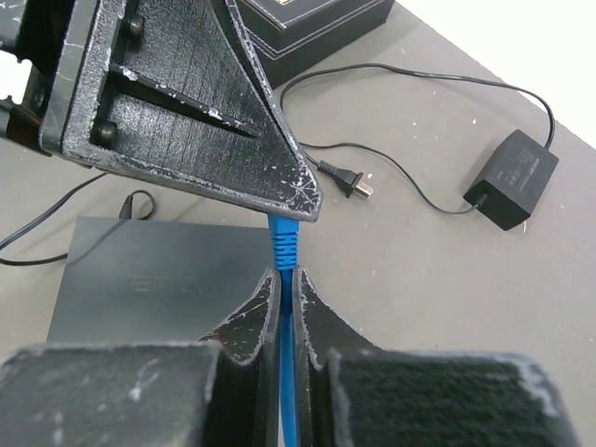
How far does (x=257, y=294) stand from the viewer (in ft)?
0.363

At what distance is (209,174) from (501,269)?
13.34 inches

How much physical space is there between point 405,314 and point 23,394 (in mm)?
310

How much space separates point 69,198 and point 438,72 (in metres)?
0.460

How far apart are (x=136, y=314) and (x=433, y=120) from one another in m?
0.382

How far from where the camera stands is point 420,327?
1.015ft

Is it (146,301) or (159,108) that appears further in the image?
(146,301)

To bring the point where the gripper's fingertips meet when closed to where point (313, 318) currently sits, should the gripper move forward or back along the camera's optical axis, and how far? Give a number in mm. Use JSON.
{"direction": "back", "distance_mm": 56}

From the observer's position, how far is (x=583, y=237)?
40.7 centimetres

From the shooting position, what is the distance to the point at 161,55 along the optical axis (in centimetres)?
10.4

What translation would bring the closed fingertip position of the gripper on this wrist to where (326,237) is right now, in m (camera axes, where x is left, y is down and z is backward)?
(-0.029, -0.011, -0.180)

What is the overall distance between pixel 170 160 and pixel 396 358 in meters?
0.094

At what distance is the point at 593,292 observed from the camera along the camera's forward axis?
0.372 meters

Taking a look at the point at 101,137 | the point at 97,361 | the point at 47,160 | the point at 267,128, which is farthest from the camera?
the point at 47,160

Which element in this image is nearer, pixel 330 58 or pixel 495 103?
pixel 330 58

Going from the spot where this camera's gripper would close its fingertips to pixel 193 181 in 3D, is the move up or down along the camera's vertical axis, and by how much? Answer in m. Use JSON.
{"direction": "up", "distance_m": 0.034}

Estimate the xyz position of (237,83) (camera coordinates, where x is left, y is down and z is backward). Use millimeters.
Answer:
(19, -45, -115)

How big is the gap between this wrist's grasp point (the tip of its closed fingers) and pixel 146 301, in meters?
0.139

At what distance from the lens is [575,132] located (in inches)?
20.24

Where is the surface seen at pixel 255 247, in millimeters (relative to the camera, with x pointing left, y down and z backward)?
(32, 16, -279)

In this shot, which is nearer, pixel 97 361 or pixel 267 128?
pixel 97 361

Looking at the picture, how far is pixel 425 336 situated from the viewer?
0.306m

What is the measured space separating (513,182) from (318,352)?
372mm

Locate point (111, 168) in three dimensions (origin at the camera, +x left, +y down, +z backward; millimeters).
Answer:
(48, -15, -93)

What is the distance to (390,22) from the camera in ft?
1.692

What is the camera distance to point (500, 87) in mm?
501

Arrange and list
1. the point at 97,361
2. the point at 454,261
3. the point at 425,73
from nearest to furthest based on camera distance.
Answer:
the point at 97,361 < the point at 454,261 < the point at 425,73
